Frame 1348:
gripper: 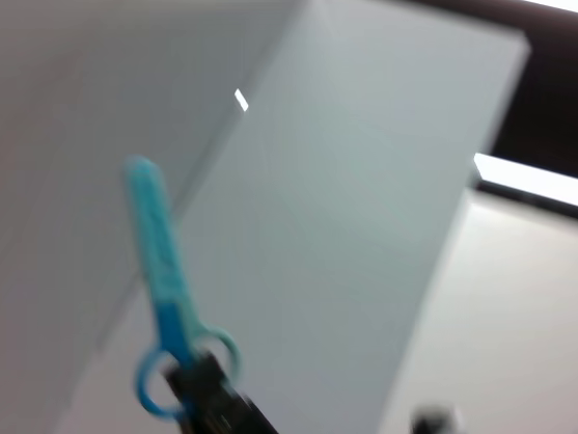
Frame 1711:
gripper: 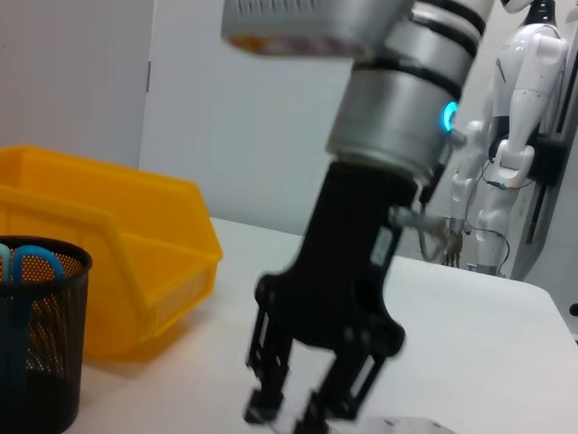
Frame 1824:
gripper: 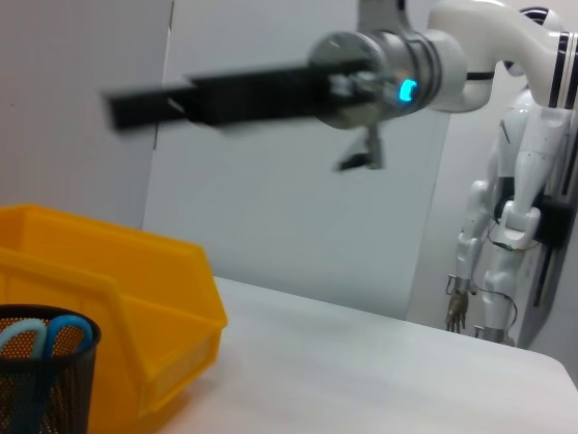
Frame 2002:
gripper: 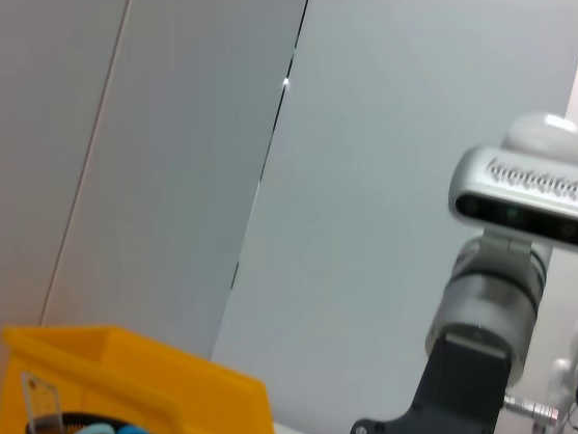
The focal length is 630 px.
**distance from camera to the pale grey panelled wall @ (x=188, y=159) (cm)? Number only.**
77.1

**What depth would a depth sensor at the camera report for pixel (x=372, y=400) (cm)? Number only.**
90.0

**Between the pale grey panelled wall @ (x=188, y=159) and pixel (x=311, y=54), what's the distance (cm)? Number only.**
31.6

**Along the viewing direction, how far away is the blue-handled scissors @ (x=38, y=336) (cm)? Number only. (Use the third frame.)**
33.3

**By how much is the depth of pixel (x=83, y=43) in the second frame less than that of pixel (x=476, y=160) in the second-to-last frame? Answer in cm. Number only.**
185.3

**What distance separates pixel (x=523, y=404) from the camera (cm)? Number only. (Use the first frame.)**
237.6

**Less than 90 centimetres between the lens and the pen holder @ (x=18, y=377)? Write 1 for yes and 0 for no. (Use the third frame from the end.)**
1

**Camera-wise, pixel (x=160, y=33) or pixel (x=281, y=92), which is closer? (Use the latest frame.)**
pixel (x=160, y=33)

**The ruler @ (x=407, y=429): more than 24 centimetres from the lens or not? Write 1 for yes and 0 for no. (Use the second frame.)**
1

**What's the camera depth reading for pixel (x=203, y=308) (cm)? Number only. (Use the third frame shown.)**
54.9

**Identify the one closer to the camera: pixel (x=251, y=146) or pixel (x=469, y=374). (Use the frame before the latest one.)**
pixel (x=469, y=374)

